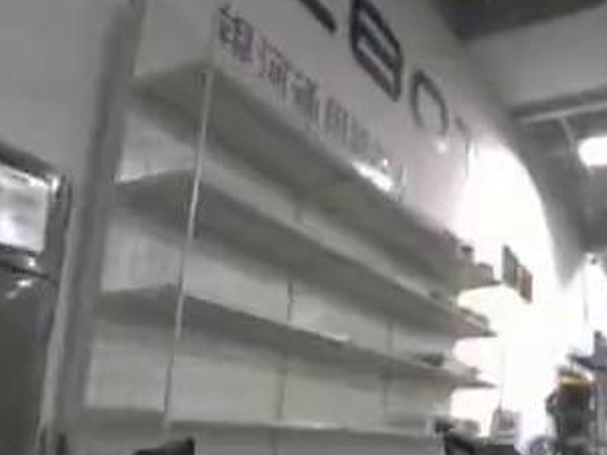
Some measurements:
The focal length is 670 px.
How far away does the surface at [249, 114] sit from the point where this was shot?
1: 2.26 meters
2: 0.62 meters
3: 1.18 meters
1
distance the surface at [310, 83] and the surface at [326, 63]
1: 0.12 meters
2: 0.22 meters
2
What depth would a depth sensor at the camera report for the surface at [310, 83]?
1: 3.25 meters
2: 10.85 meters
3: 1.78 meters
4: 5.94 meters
1
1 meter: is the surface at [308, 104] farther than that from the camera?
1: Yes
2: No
1
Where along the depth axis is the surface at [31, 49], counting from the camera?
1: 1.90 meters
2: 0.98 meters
1
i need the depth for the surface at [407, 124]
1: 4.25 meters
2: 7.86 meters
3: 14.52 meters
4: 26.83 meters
1
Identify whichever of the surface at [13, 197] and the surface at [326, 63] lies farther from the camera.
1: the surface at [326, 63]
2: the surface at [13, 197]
1
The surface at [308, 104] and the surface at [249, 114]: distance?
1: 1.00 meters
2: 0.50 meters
1
